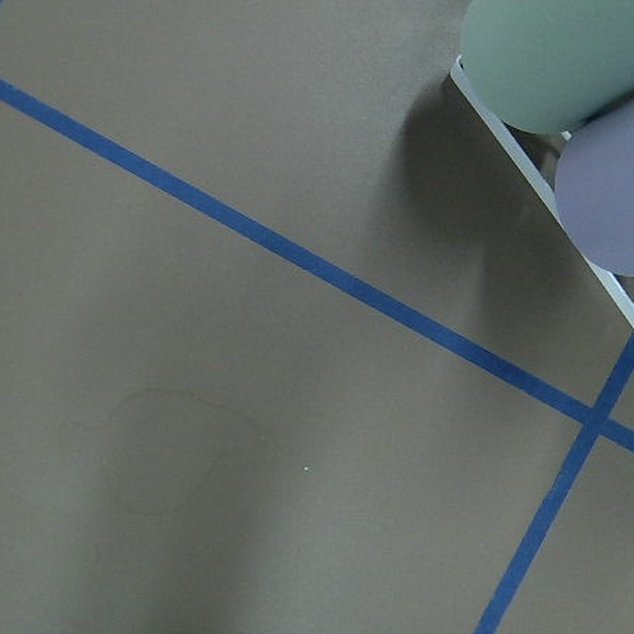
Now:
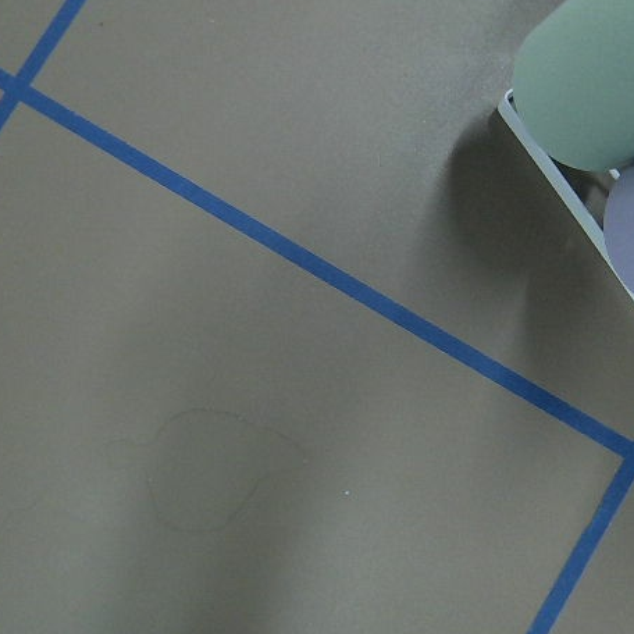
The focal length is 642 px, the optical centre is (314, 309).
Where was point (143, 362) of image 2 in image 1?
[94, 343]
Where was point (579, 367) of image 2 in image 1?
[536, 335]
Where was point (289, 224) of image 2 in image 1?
[241, 197]
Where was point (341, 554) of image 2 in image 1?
[302, 530]
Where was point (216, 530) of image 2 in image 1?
[174, 511]
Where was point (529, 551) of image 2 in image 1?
[490, 520]
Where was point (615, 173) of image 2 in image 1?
[566, 134]
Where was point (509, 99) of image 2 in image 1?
[460, 64]
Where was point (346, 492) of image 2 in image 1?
[306, 468]
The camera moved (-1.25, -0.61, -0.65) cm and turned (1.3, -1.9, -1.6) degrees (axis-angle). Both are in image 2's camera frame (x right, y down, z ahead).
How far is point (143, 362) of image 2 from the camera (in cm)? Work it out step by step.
Same point in image 1: (94, 343)
Lens distortion: small
With the camera's turn undone = (94, 343) rotated by (-1.3, 1.9, 1.6) degrees = (116, 351)
Disparity in x = 116 − 143 = -27 px
Pixels from centre = 116 − 314 = -198 px
Depth = (focal length × move right − pixels from centre × move ahead) ÷ disparity = (642 × (-1.25) − (-198) × (-0.65)) ÷ (-27) = (-802.5 − 128.7) ÷ (-27) = -931.2 ÷ (-27) = 34.5 cm
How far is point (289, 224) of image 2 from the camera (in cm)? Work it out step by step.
Same point in image 1: (241, 197)
Lens distortion: small
With the camera's turn undone = (241, 197) rotated by (-1.3, 1.9, 1.6) degrees = (266, 211)
Disparity in x = 266 − 289 = -23 px
Pixels from centre = 266 − 314 = -48 px
Depth = (focal length × move right − pixels from centre × move ahead) ÷ disparity = (642 × (-1.25) − (-48) × (-0.65)) ÷ (-23) = (-802.5 − 31.2) ÷ (-23) = -833.7 ÷ (-23) = 36.2 cm
